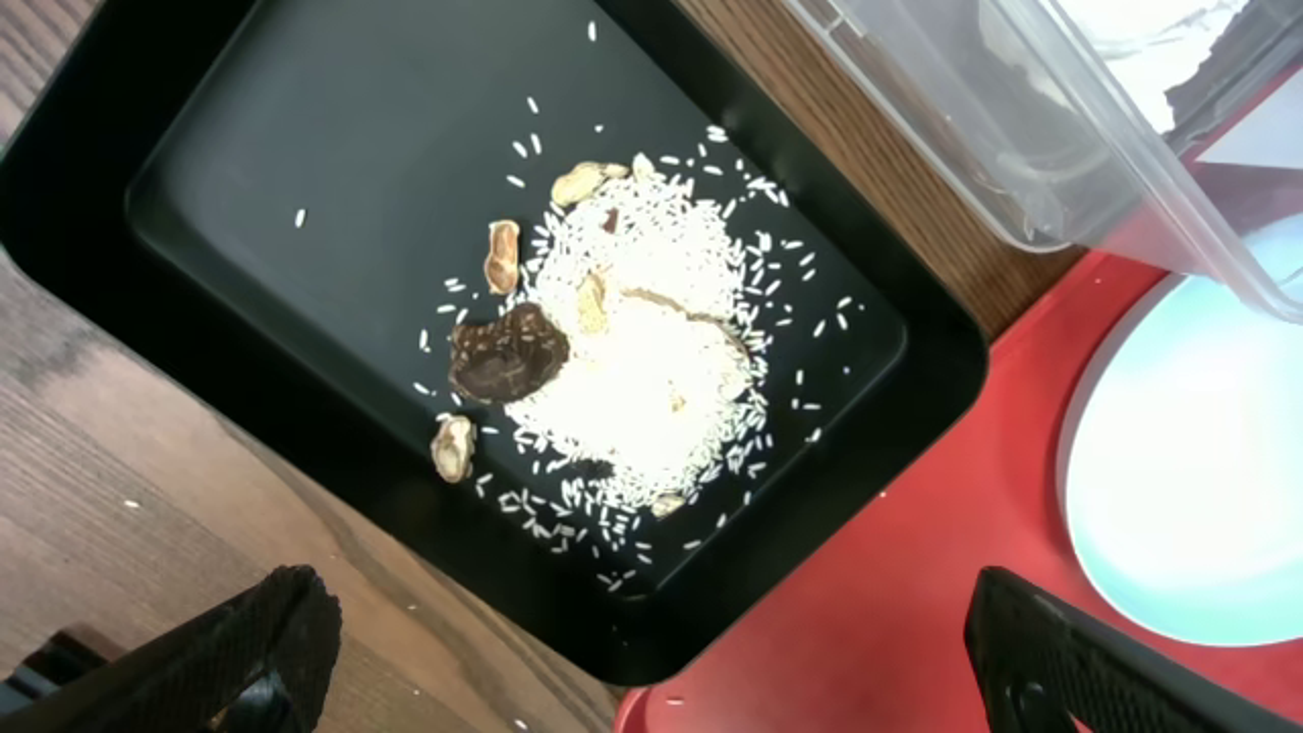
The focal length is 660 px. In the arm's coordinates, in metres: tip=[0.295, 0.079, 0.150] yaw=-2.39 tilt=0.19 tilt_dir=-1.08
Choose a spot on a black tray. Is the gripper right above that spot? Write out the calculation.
Black tray: pixel (267, 186)
Where the gripper would land: (629, 350)
Offset right in the picture ≈ -0.125 m
Offset up in the picture ≈ 0.057 m
Picture right, in the arm's axes = (cos(yaw), sin(yaw)) = (cos(-2.39), sin(-2.39)) = (-0.731, -0.683)
Picture up, in the arm's axes = (-sin(yaw), cos(yaw)) = (0.683, -0.731)
Move = offset right · picture right + offset up · picture up = -0.125 · (-0.731, -0.683) + 0.057 · (0.683, -0.731) = (0.130, 0.044) m
Goal = tip + move = (0.295, 0.079) + (0.130, 0.044) = (0.425, 0.123) m
Length of the move = √(0.130² + 0.044²) = 0.137 m
Lined up (within 0.02 m)? 0.137 ≥ 0.02, so no
